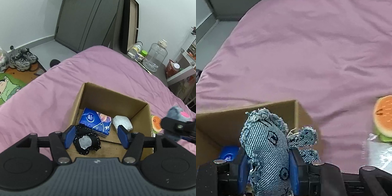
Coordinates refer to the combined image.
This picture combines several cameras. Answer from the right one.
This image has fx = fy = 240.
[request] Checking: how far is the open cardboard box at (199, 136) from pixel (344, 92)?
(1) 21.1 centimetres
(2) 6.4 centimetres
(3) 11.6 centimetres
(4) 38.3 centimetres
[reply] 1
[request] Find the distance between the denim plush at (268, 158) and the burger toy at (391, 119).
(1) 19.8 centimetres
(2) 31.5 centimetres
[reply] 1
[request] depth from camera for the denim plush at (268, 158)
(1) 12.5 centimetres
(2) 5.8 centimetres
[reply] 1
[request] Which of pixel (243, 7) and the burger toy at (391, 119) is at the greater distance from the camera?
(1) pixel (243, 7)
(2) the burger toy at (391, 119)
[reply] 1
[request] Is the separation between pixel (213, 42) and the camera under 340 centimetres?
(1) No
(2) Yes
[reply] 2
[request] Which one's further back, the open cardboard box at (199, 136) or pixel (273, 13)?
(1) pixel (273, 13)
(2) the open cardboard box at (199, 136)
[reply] 1
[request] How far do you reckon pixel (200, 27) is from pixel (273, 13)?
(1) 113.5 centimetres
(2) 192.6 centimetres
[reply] 1
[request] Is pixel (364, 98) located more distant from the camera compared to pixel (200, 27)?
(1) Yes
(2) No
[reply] 2
